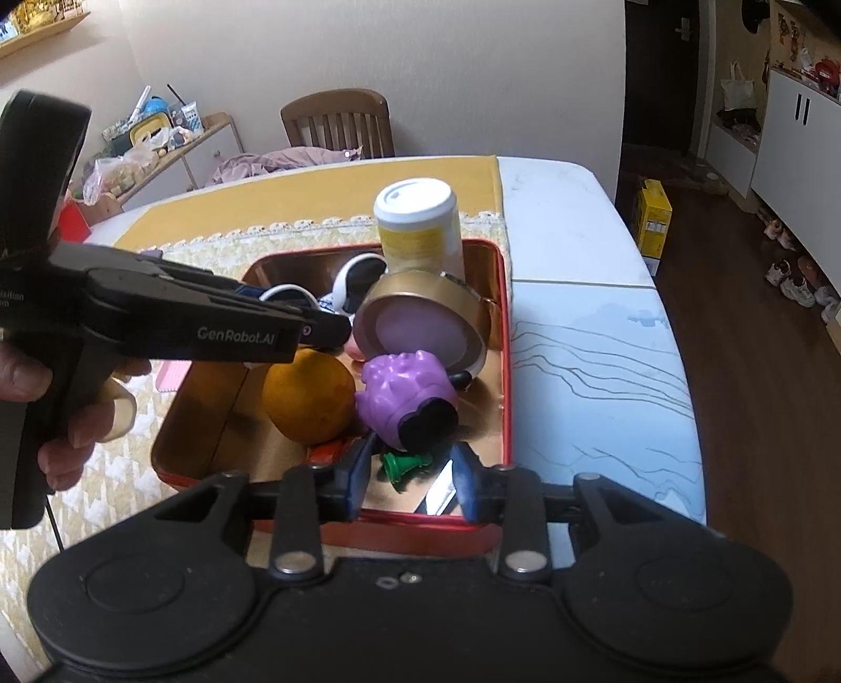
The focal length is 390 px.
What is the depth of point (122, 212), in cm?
72.4
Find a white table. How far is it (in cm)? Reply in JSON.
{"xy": [594, 358], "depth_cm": 25.4}
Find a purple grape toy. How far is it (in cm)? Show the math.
Location: (405, 394)
Opposite edges: (356, 408), (457, 399)
Apparent size = sqrt((457 - 356)^2 + (408 - 399)^2) = 101 px
Actual size: about 5.3 cm
Depth = focal length * actual size / apparent size = 390 * 5.3 / 101 = 20.5 cm
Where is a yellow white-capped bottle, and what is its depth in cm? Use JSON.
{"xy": [421, 226], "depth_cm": 19.0}
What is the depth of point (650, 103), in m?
1.874
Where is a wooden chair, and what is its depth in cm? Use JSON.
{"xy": [337, 126], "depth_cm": 106.8}
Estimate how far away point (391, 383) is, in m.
0.194
